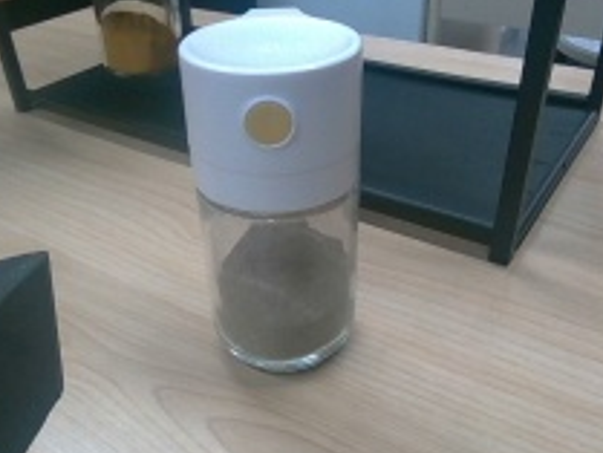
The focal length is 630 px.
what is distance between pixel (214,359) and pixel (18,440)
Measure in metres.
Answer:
Best guess: 0.206 metres.
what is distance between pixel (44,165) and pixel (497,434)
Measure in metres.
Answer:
Best guess: 0.361 metres.
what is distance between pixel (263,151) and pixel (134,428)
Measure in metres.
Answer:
Best guess: 0.127 metres.
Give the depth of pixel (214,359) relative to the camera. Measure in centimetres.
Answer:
The depth is 28.5 centimetres.
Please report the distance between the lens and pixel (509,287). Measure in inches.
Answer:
Close to 12.8 inches.
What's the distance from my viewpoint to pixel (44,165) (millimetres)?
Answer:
457 millimetres.
